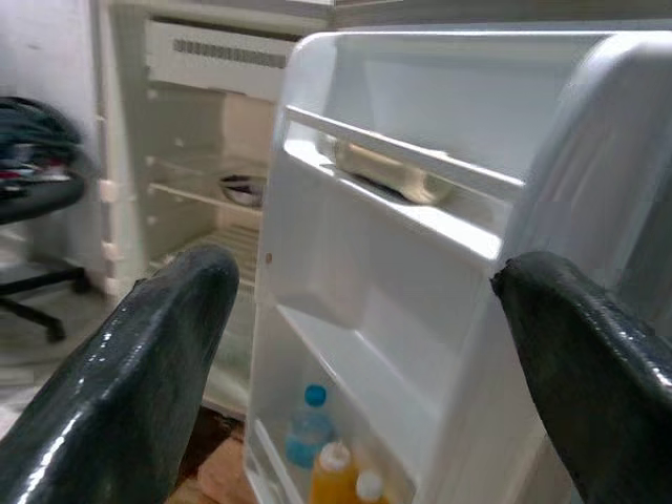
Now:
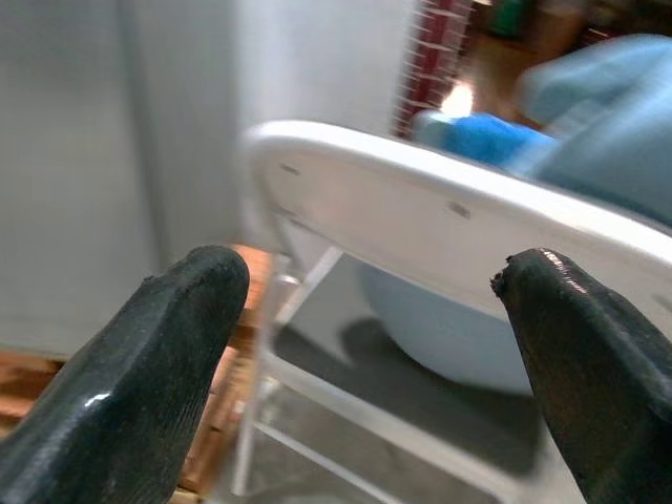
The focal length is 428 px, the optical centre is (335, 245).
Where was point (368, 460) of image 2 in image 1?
out of view
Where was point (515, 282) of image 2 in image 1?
on the gripper
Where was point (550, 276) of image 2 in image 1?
on the gripper
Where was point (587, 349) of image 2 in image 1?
on the gripper
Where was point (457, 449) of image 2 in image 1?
out of view
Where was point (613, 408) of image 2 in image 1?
on the gripper
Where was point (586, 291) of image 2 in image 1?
on the gripper
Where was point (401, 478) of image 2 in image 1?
out of view
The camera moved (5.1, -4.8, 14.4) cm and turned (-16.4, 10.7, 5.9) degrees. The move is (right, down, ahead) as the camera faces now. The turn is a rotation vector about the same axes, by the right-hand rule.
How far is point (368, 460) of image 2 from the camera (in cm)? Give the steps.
Match in image 1: out of view, so can't triangulate
Depth ≈ 86.8 cm
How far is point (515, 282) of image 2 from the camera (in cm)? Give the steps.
Match in image 1: it moves with the camera, so can't triangulate
Depth ≈ 9.7 cm
